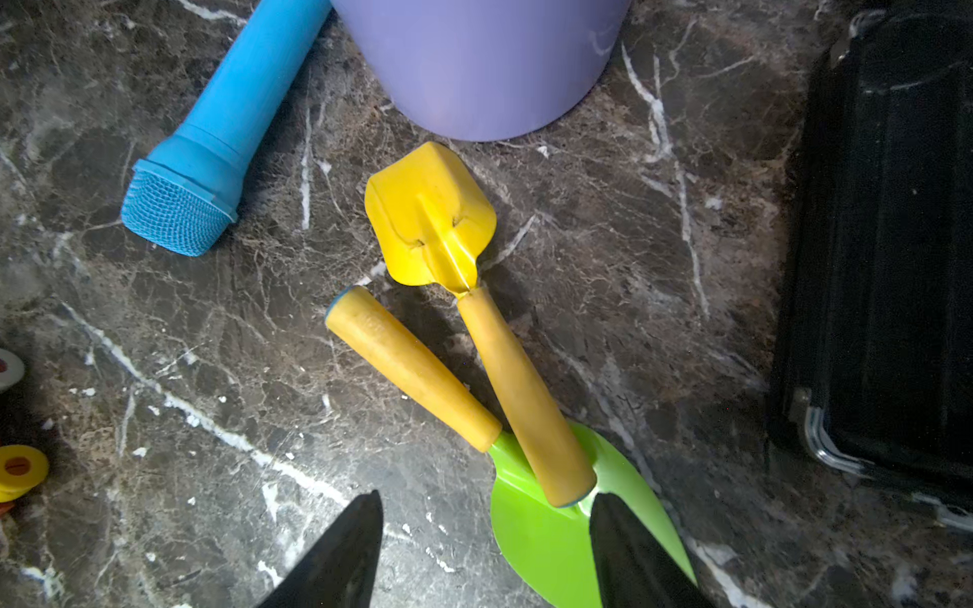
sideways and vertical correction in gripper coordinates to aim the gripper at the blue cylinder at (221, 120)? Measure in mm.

left: 154 and up: 93

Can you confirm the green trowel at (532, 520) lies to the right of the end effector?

Yes

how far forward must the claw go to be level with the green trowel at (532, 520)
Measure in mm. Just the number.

45

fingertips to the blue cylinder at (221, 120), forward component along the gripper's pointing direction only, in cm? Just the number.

16.0

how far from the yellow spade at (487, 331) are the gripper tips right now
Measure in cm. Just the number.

8.1

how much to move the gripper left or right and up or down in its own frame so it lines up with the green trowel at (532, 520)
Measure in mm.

right: 24 and down: 72

